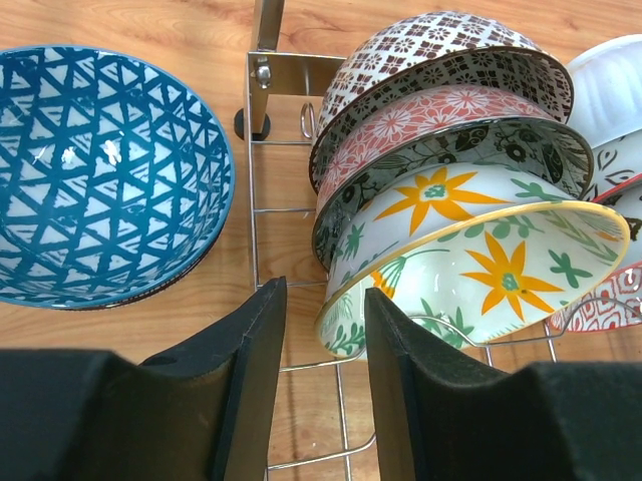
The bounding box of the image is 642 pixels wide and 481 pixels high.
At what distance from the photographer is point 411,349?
3.37 inches

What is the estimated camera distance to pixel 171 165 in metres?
0.201

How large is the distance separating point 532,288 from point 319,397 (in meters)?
0.126

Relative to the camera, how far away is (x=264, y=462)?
109 mm

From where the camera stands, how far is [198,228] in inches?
6.97

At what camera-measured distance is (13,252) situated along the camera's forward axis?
0.535 feet

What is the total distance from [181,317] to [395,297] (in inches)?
4.60

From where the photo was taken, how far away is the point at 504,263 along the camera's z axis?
0.191 metres

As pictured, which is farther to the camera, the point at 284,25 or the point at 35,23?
the point at 284,25

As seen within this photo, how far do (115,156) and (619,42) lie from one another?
25.9 cm

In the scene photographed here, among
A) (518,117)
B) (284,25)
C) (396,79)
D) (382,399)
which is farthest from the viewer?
(284,25)

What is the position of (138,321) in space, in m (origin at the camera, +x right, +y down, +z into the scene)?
(-0.101, 0.041, 0.208)

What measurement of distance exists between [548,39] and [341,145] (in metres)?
0.333

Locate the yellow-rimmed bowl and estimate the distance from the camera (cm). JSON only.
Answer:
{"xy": [471, 271], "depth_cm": 20.0}

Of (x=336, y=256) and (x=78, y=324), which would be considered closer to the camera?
(x=336, y=256)

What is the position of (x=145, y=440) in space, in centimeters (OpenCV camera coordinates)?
(-2.1, 2.2, 4.4)

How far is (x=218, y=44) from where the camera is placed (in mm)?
272

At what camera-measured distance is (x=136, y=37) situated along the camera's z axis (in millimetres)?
258
